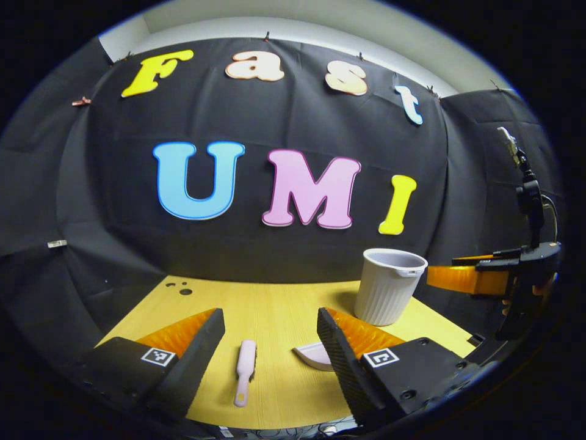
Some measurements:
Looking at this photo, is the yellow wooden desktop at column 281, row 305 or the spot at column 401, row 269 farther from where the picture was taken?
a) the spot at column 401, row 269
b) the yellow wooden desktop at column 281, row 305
b) the yellow wooden desktop at column 281, row 305
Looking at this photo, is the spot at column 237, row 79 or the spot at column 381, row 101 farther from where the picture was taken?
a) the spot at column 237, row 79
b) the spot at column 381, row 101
b) the spot at column 381, row 101
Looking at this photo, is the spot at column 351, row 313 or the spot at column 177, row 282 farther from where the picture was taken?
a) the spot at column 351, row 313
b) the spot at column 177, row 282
b) the spot at column 177, row 282
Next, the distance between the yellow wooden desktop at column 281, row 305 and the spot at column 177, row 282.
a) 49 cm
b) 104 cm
a) 49 cm
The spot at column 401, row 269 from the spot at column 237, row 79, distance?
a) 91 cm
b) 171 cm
a) 91 cm
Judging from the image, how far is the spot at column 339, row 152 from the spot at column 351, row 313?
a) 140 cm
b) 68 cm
b) 68 cm
